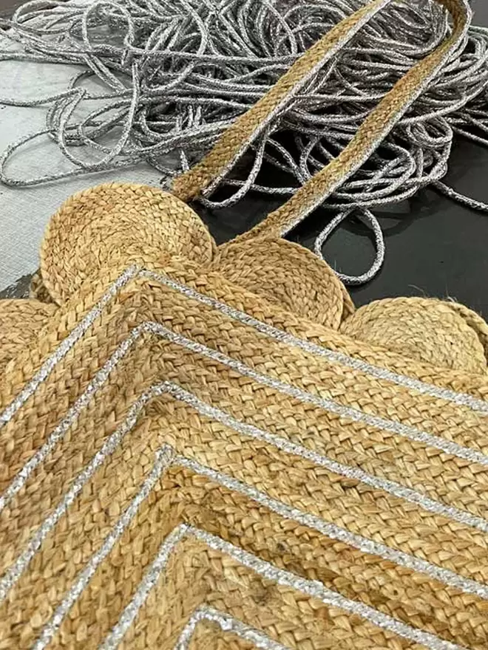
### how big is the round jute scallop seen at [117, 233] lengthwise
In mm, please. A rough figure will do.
Approx. 93 millimetres.

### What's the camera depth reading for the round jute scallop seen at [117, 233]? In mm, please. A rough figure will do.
Approx. 669 millimetres.

